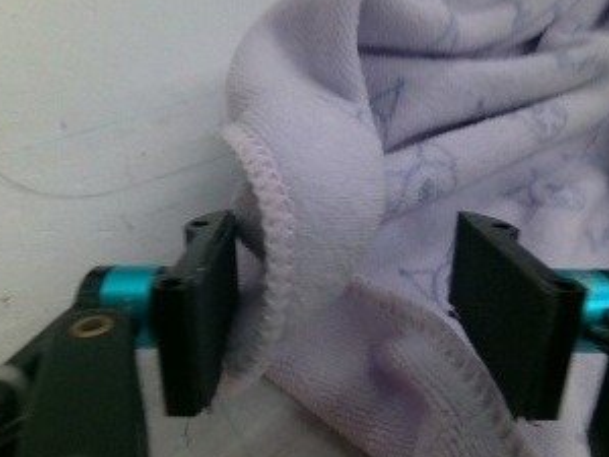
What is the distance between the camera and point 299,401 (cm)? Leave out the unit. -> 10
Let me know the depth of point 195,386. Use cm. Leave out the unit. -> 7
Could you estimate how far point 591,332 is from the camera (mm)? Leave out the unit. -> 71
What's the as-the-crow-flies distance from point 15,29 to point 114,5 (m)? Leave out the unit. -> 0.04
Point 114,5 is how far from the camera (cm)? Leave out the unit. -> 17
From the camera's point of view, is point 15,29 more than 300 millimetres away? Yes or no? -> No
